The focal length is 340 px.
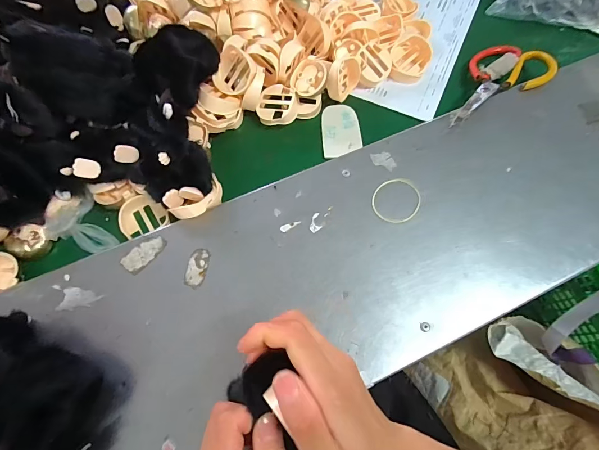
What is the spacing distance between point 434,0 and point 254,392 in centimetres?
63.9

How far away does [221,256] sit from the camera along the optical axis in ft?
1.203

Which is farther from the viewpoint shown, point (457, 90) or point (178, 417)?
point (457, 90)

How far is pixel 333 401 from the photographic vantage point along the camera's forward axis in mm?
212

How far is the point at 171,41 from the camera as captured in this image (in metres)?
0.368

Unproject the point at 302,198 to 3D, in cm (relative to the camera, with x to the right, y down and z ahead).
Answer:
(0.3, -3.1, 39.4)

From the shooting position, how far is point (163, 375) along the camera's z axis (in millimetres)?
322

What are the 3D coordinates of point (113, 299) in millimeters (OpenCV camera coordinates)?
(-192, 77, 348)

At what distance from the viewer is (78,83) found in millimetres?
399

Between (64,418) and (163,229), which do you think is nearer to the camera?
(64,418)

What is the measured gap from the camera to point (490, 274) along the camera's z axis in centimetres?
36.3

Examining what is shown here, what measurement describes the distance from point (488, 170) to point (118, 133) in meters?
0.439

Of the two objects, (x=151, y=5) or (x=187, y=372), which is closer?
(x=187, y=372)

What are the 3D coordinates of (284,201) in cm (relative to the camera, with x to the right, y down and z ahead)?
(-1.8, -2.7, 39.2)

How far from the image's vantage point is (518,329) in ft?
2.144

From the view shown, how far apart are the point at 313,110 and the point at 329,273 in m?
0.229

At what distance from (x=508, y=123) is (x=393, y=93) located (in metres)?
0.156

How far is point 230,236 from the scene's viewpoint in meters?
0.375

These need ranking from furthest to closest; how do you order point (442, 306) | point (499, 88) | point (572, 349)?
point (572, 349)
point (499, 88)
point (442, 306)

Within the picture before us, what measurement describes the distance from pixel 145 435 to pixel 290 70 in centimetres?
44.0

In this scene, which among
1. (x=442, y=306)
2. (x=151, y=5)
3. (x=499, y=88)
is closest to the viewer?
(x=442, y=306)

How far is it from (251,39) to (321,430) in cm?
46.0

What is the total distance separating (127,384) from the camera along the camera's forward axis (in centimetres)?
31.9
